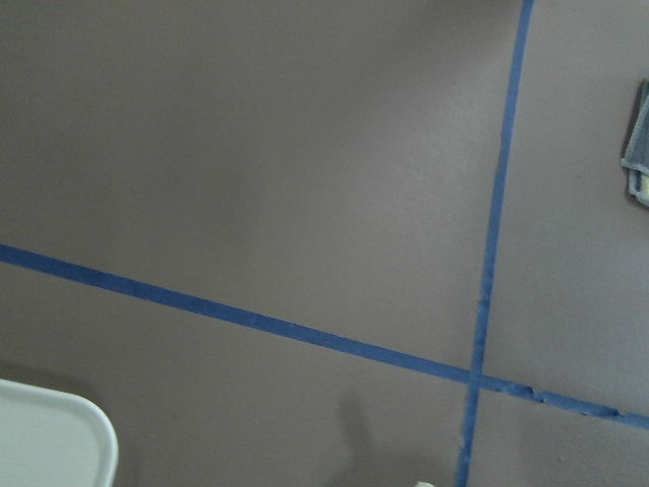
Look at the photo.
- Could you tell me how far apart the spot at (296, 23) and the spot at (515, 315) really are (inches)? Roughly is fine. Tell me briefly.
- Looks like 12 inches.
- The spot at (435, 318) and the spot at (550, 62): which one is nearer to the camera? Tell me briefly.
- That's the spot at (435, 318).
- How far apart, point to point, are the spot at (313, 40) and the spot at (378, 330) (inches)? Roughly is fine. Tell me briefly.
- Around 9 inches.
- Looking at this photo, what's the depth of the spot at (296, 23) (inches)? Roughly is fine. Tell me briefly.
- I'd estimate 15 inches.
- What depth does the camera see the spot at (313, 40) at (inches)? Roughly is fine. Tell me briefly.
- Around 15 inches.
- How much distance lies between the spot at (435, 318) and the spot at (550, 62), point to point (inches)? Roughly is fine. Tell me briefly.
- About 10 inches apart.
